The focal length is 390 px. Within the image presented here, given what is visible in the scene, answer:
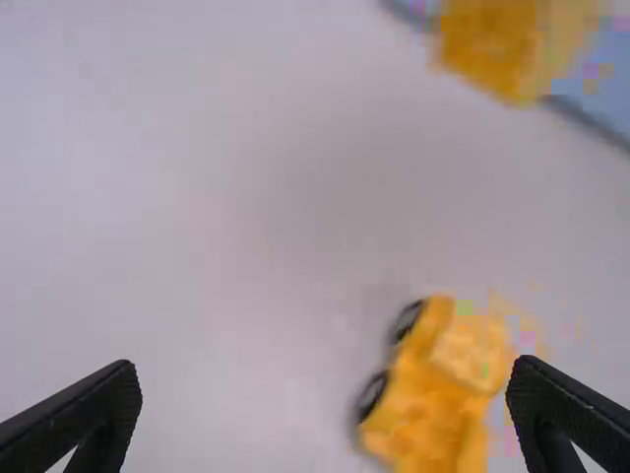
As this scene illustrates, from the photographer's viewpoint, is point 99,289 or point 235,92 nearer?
point 99,289

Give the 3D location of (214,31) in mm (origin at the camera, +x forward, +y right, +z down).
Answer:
(318, -91, -174)

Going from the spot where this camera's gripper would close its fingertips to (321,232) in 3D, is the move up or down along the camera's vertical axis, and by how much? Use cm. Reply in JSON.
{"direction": "up", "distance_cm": 4.0}

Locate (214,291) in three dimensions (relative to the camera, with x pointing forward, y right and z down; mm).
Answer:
(213, -61, 28)

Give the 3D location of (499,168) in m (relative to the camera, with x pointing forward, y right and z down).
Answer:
(0.319, 0.147, -0.060)

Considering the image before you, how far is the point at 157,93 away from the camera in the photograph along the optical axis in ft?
0.89

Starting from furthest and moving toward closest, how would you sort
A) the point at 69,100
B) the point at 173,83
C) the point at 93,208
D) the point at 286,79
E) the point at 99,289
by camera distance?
1. the point at 286,79
2. the point at 173,83
3. the point at 69,100
4. the point at 93,208
5. the point at 99,289

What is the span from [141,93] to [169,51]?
1.98 inches

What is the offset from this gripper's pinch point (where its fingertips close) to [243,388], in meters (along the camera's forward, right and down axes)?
(0.098, -0.041, 0.040)

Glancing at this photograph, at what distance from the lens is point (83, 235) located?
8.29 inches

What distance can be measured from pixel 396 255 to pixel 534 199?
143 millimetres

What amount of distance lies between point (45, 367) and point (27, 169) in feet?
0.38

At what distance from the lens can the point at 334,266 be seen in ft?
0.78

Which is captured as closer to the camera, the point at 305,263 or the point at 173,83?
the point at 305,263

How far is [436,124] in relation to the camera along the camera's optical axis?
0.33 metres

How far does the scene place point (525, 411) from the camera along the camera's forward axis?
3.45 inches

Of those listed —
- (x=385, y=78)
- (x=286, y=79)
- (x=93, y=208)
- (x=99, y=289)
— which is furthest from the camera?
(x=385, y=78)

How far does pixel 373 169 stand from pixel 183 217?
0.14m

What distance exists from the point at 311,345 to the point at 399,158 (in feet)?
0.53

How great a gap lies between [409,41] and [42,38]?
30.8 cm

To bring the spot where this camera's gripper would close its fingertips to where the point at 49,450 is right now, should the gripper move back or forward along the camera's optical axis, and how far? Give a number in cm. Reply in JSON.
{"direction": "back", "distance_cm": 3.0}

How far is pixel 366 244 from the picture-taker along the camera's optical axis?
251 millimetres

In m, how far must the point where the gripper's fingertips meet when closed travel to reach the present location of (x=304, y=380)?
0.11

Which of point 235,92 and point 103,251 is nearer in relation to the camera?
point 103,251

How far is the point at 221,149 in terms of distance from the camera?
0.856ft

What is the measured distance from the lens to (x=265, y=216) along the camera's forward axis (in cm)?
24.4

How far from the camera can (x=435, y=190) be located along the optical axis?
0.29 m
